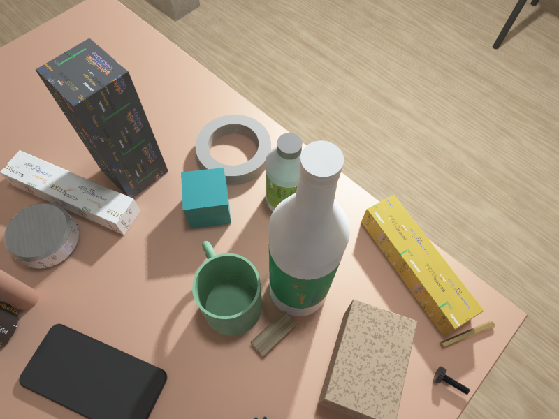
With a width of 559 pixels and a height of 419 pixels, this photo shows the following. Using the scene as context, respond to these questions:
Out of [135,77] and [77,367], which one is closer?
[77,367]

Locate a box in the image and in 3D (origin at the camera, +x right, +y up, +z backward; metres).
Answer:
(71, 192), at (-0.283, 0.023, -0.582)

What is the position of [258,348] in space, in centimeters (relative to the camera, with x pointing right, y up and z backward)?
(-2.5, -16.6, -51.0)

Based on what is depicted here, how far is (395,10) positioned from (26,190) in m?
1.863

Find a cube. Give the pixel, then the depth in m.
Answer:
[205,197], 0.557 m

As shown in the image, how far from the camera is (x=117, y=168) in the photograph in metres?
0.552

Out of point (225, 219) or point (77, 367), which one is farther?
point (225, 219)

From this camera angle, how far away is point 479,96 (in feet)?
5.730

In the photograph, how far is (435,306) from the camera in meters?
0.519

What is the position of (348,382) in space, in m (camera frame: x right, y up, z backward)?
(0.071, -0.178, -0.440)

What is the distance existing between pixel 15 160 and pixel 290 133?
1.306 feet

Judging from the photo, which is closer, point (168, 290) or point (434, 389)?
point (434, 389)

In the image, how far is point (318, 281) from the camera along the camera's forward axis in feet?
1.389

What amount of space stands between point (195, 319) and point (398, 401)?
257mm

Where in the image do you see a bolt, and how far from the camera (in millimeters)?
[448, 380], 501 millimeters

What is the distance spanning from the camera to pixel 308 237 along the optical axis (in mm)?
358

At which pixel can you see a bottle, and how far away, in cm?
[308,234], 35.6 cm

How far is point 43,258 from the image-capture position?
1.782 feet

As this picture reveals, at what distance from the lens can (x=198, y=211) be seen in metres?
0.557

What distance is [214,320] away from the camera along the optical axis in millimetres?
466

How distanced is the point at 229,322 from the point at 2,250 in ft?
1.140
